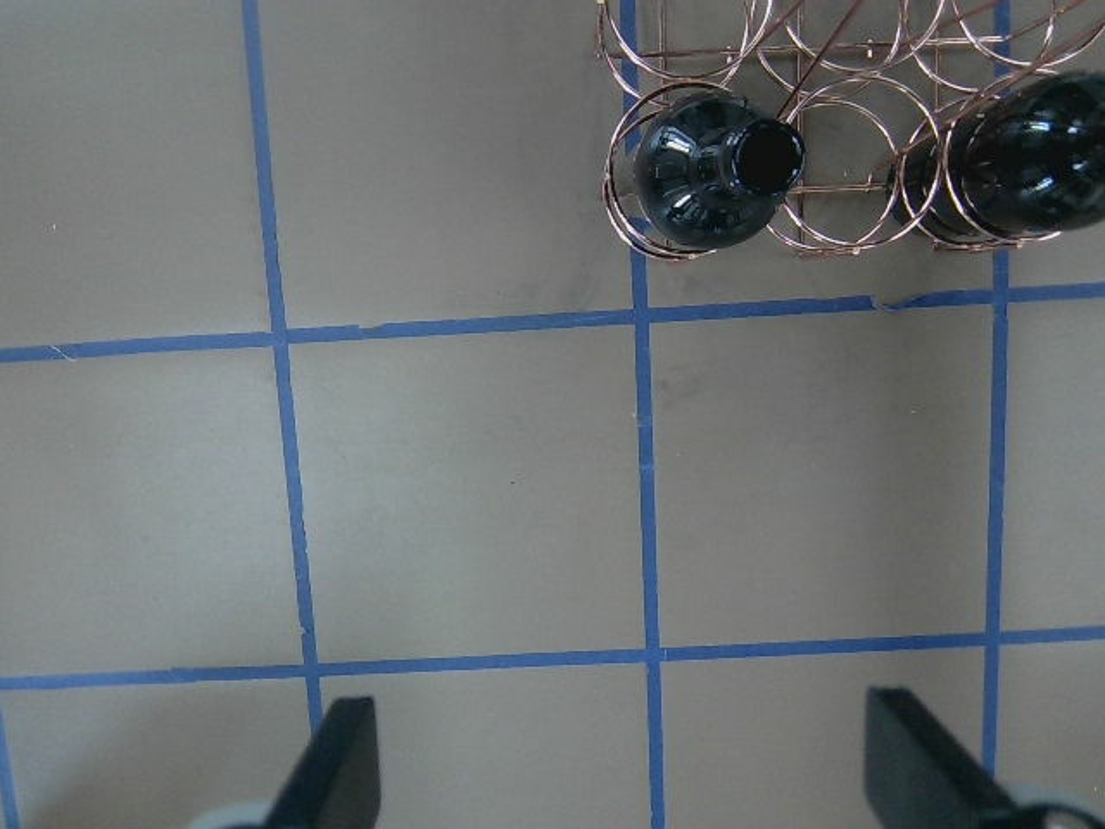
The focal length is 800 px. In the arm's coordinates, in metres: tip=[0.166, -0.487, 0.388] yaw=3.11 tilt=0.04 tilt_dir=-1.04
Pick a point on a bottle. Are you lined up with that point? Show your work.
Bottle: pixel (743, 171)
Where the gripper would land: (588, 454)
Error right in the picture ≈ 0.052 m
Error up in the picture ≈ 0.131 m
Picture right, in the arm's axes = (cos(yaw), sin(yaw)) = (cos(3.11), sin(3.11)) = (-1.000, 0.032)
Picture up, in the arm's axes = (-sin(yaw), cos(yaw)) = (-0.032, -1.000)
Move = error right * picture right + error up * picture up = 0.052 * (-1.000, 0.032) + 0.131 * (-0.032, -1.000) = (-0.056, -0.129) m
Target = tip + move = (0.166, -0.487) + (-0.056, -0.129) = (0.110, -0.616) m
Length of the move = sqrt((-0.056)^2 + (-0.129)^2) = 0.141 m
Lined up (within 0.02 m)? 0.141 >= 0.02, so no
